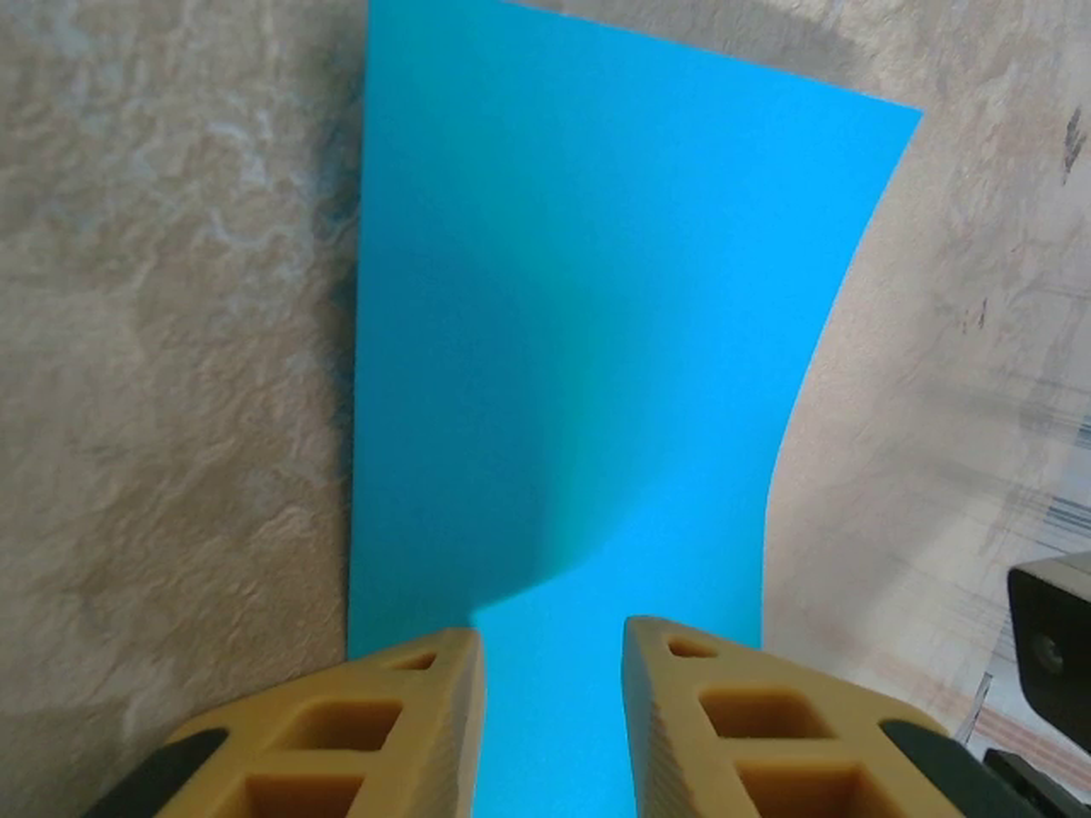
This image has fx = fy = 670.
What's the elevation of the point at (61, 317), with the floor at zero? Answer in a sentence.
Its height is 0.000 meters.
